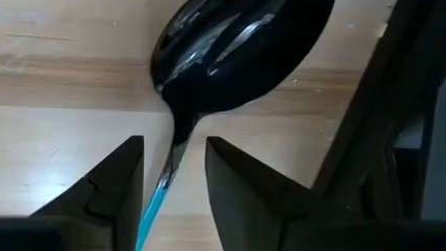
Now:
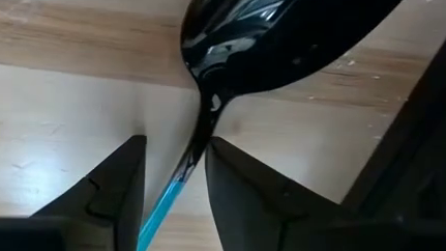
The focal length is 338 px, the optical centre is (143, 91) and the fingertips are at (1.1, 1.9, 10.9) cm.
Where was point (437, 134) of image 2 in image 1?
[369, 135]
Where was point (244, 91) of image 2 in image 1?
[211, 111]
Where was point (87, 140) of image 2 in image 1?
[80, 159]
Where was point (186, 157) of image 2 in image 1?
[168, 166]
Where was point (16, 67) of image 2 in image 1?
[15, 107]
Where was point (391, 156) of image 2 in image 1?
[340, 154]
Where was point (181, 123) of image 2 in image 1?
[159, 140]
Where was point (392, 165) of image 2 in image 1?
[341, 161]
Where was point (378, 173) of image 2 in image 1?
[332, 169]
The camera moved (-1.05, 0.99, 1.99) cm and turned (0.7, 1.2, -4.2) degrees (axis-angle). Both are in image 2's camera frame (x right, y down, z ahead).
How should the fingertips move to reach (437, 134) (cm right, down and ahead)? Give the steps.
Same point in image 1: (369, 135)
Lens distortion: small
Corrected for the turn = (369, 135) rotated by (-0.7, -1.2, 4.2) degrees = (355, 155)
Parallax in x = 355 - 437 = -82 px
Pixels from centre = 355 - 143 = 212 px
Depth = (focal length * move right - pixels from centre * move ahead) / parallax = (338 * (-1.05) - 212 * 1.99) / (-82) = (-354.9 - 421.88) / (-82) = -776.78 / (-82) = 9.5 cm
Right of the camera = (x - centre x) * depth / focal length = (437 - 143) * 9.5 / 338 = 8.3 cm
Down from the camera = (y - centre y) * depth / focal length = (134 - 91) * 9.5 / 338 = 1.2 cm
Offset = (right, down, depth) - fingertips = (8.3, 1.2, 9.5) - (1.1, 1.9, 10.9) = (7.2, -0.7, -1.4) cm
Would the fingertips close on that exact spot? no
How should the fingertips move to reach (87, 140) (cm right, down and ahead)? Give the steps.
Same point in image 1: (80, 159)
Lens distortion: small
Corrected for the turn = (80, 159) rotated by (-0.7, -1.2, 4.2) degrees = (67, 159)
Parallax in x = 67 - 87 = -20 px
Pixels from centre = 67 - 143 = -76 px
Depth = (focal length * move right - pixels from centre * move ahead) / parallax = (338 * (-1.05) - (-76) * 1.99) / (-20) = (-354.9 - (-151.24)) / (-20) = -203.66 / (-20) = 10.2 cm
Right of the camera = (x - centre x) * depth / focal length = (87 - 143) * 10.2 / 338 = -1.7 cm
Down from the camera = (y - centre y) * depth / focal length = (140 - 91) * 10.2 / 338 = 1.5 cm
Offset = (right, down, depth) - fingertips = (-1.7, 1.5, 10.2) - (1.1, 1.9, 10.9) = (-2.8, -0.4, -0.7) cm
Would the fingertips close on that exact spot? maybe
